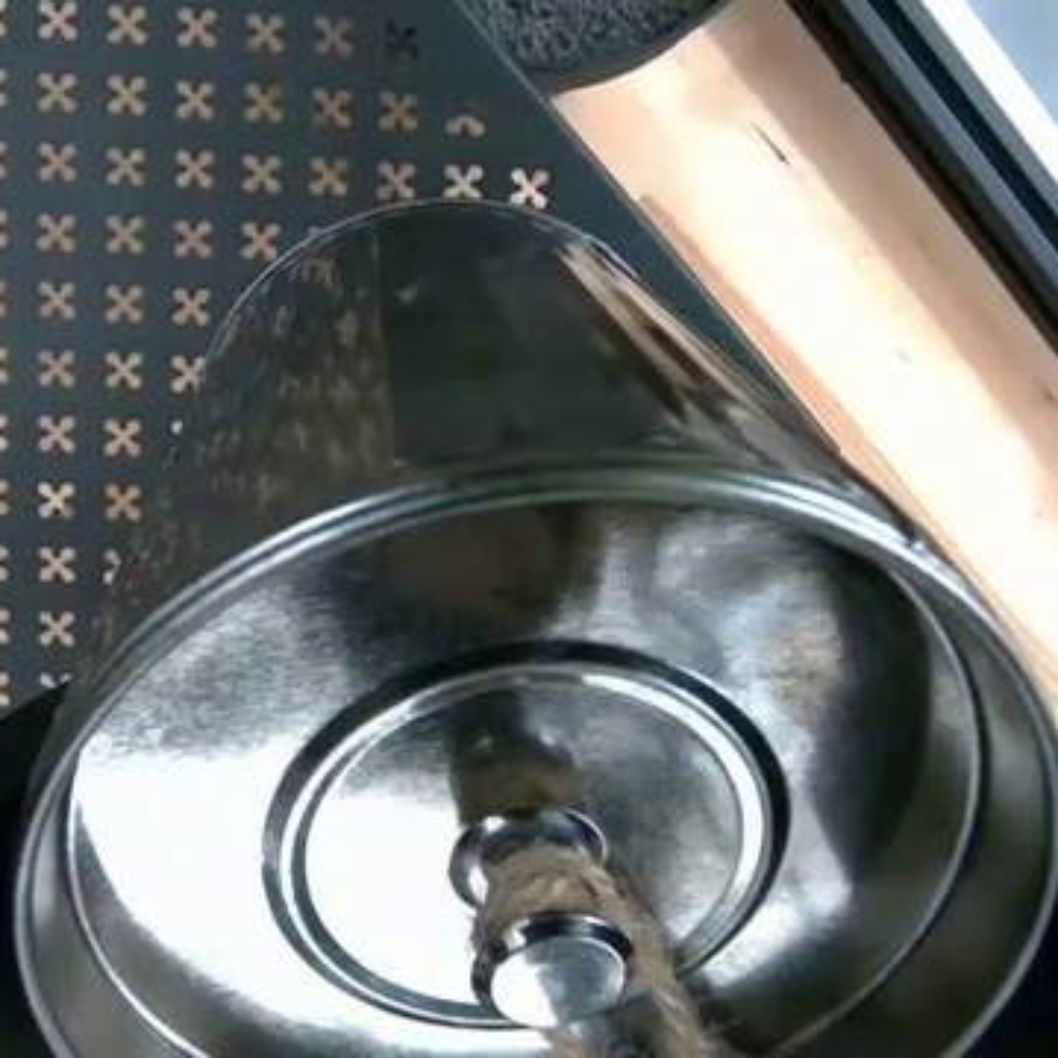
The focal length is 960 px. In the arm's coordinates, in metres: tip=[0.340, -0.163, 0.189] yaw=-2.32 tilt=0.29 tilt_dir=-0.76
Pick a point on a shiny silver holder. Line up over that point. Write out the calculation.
Shiny silver holder: at (515, 733)
Where the gripper would land: (504, 695)
Offset right in the picture ~ -0.002 m
Offset up in the picture ~ 0.004 m
Picture right, in the arm's axes = (cos(yaw), sin(yaw)) = (cos(-2.32), sin(-2.32)) = (-0.681, -0.732)
Picture up, in the arm's axes = (-sin(yaw), cos(yaw)) = (0.732, -0.681)
Move = offset right * picture right + offset up * picture up = -0.002 * (-0.681, -0.732) + 0.004 * (0.732, -0.681) = (0.004, -0.001) m
Target = tip + move = (0.340, -0.163) + (0.004, -0.001) = (0.344, -0.164) m
Distance to move = sqrt(0.004**2 + (-0.001)**2) = 0.004 m
Lined up before the move (within 0.02 m)? 0.004 < 0.02, so yes
